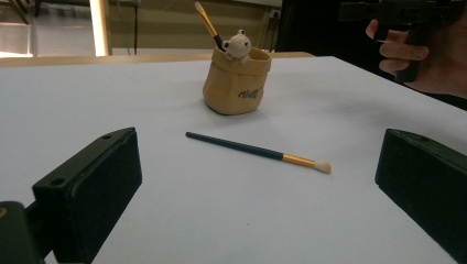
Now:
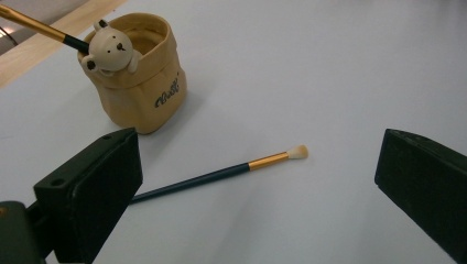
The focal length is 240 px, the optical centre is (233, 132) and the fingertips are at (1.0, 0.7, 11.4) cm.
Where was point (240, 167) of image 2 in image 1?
[276, 153]
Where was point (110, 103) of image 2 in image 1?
[213, 81]
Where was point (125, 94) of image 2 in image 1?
[228, 75]
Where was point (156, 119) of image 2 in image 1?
[233, 106]
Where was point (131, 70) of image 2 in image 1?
[241, 62]
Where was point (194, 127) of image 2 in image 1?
[253, 125]
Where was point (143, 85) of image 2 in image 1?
[241, 76]
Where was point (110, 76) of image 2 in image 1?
[229, 59]
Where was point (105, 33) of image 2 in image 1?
[241, 36]
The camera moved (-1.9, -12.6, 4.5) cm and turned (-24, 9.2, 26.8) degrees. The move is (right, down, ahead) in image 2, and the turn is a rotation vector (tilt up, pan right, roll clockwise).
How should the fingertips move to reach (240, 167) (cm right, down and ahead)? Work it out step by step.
Same point in image 1: (276, 153)
Lens distortion: small
Corrected for the turn = (276, 153) rotated by (24, -9.2, -26.8) degrees = (220, 39)
Disparity in y = 39 - 167 = -128 px
Pixels from centre = 39 - 132 = -93 px
Depth = (focal length * move down - pixels from centre * move ahead) / disparity = (240 * (-12.6) - (-93) * 4.5) / (-128) = (-3024 - (-418.5)) / (-128) = -2605.5 / (-128) = 20.4 cm
Right of the camera = (x - centre x) * depth / focal length = (240 - 233) * 20.4 / 240 = 0.6 cm
Down from the camera = (y - centre y) * depth / focal length = (167 - 132) * 20.4 / 240 = 3.0 cm
From the fingertips = (right, down, depth) - fingertips = (0.6, 3.0, 20.4) - (1.0, 0.7, 11.4) = (-0.4, 2.3, 9.0) cm
Between the fingers? no
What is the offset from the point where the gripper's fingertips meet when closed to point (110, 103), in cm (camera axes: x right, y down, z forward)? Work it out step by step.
Same point in image 1: (213, 81)
Lens distortion: small
Corrected for the turn = (213, 81) rotated by (24, -9.2, -26.8) degrees = (113, -13)
Disparity in y = -13 - 103 = -116 px
Pixels from centre = -13 - 132 = -145 px
Depth = (focal length * move down - pixels from centre * move ahead) / disparity = (240 * (-12.6) - (-145) * 4.5) / (-116) = (-3024 - (-652.5)) / (-116) = -2371.5 / (-116) = 20.4 cm
Right of the camera = (x - centre x) * depth / focal length = (110 - 233) * 20.4 / 240 = -10.5 cm
Down from the camera = (y - centre y) * depth / focal length = (103 - 132) * 20.4 / 240 = -2.5 cm
From the fingertips = (right, down, depth) - fingertips = (-10.5, -2.5, 20.4) - (1.0, 0.7, 11.4) = (-11.5, -3.2, 9.0) cm
Between the fingers? no
